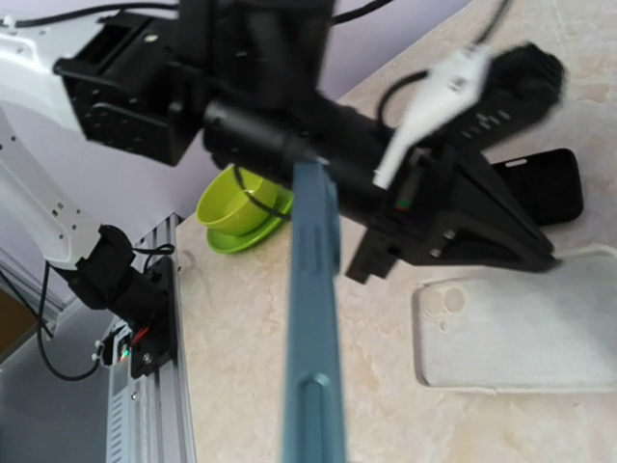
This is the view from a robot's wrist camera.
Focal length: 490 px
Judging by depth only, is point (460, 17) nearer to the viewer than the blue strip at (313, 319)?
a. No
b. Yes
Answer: a. No
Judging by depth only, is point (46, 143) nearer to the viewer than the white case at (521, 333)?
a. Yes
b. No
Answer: b. No
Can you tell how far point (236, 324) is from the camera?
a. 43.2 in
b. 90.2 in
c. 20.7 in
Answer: c. 20.7 in
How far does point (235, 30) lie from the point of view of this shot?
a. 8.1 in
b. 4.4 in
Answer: a. 8.1 in
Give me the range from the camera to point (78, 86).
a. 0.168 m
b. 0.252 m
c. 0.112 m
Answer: b. 0.252 m
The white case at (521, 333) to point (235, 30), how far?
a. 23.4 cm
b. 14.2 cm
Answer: a. 23.4 cm
